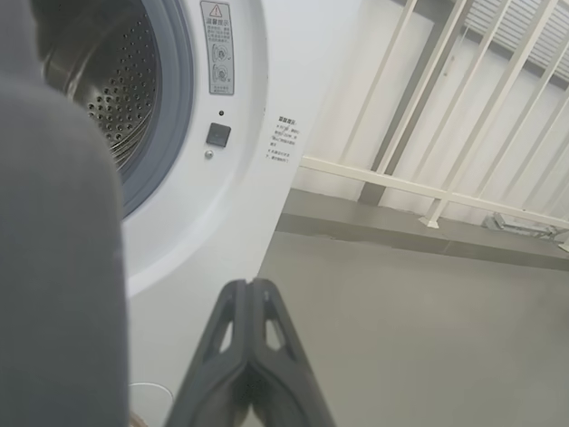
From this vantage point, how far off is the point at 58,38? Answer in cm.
38.2
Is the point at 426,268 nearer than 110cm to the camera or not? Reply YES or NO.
NO
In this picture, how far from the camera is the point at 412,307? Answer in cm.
134.2
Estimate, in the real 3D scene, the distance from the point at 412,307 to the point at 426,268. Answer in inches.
14.0
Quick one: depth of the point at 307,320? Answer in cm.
107.3
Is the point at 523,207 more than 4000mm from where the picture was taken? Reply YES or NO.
NO
